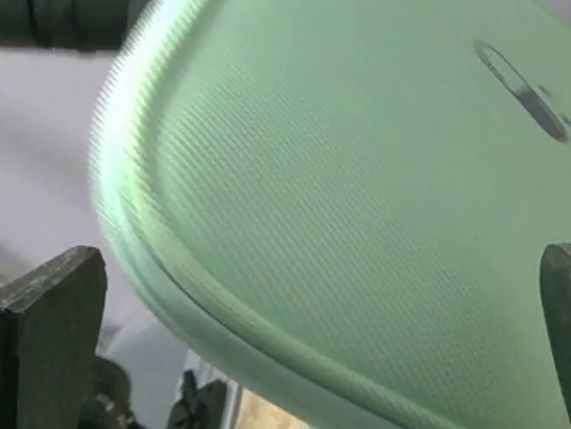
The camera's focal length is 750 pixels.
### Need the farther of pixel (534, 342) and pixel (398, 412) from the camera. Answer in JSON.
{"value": "pixel (534, 342)"}

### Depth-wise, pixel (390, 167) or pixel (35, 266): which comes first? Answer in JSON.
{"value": "pixel (390, 167)"}

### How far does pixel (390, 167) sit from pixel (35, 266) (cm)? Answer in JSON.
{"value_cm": 82.7}

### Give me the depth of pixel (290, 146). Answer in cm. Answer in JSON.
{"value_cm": 13.6}

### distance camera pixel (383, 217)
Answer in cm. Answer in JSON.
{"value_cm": 14.0}

